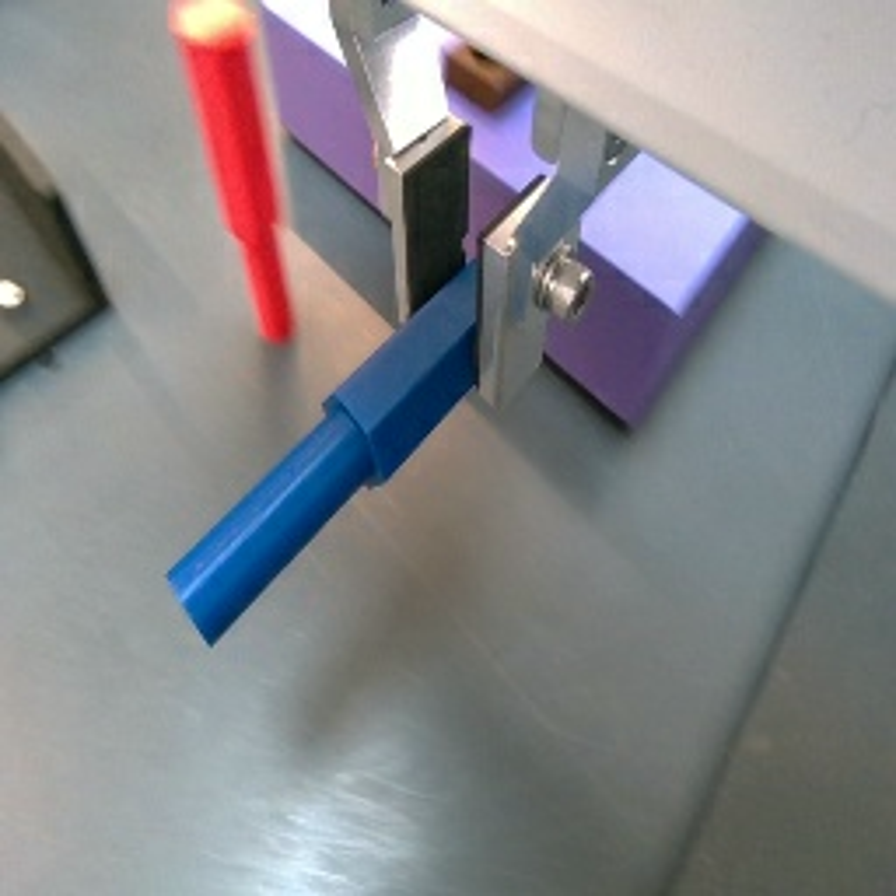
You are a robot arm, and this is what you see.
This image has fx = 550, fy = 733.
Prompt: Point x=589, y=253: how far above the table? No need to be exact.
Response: About 2 inches.

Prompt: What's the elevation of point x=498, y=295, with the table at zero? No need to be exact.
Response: About 4 inches.

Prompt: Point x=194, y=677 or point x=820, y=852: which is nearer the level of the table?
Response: Point x=194, y=677.

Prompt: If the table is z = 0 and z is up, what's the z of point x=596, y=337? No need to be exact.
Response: About 1 inch.

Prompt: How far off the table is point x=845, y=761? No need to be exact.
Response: About 1 inch.

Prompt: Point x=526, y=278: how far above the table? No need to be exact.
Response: About 4 inches.

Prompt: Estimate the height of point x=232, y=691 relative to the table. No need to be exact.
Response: About 0 inches.

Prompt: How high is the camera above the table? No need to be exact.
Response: About 7 inches.

